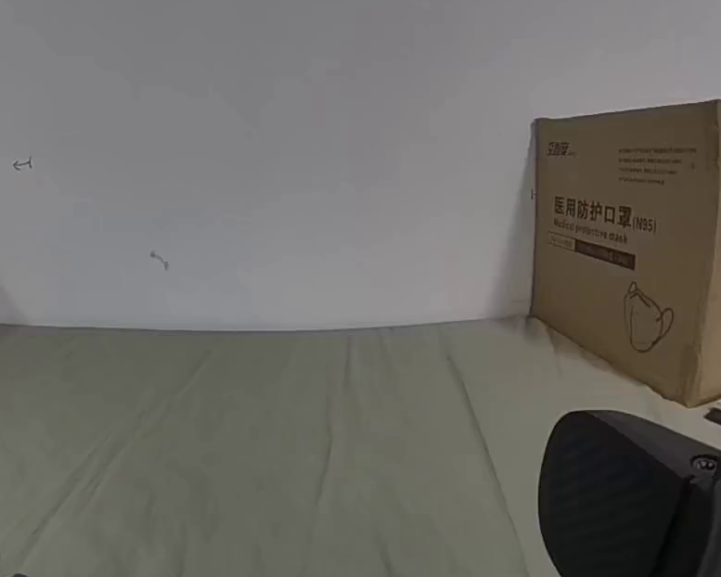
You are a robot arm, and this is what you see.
**Question:** What's the distance to the point at column 72, row 140 from the camera position?
**Answer:** 103.4 centimetres

**Question:** For this image, is the point at column 527, row 324 less than 310 centimetres away from the camera?
**Answer:** yes

**Question:** What's the distance to the point at column 148, row 251 from the camera position?
**Answer:** 113.6 centimetres

**Question:** Has the point at column 245, row 299 got more than 96 centimetres of space between it and the camera?
**Answer:** yes

**Question:** How far is the point at column 33, row 18 from me, looking through this camera?
**Answer:** 93.4 centimetres

**Question:** Estimate how far from the lens the point at column 565, row 65 is.
**Answer:** 125.1 centimetres

**Question:** distance camera the point at column 435, row 13
**Answer:** 114.5 centimetres

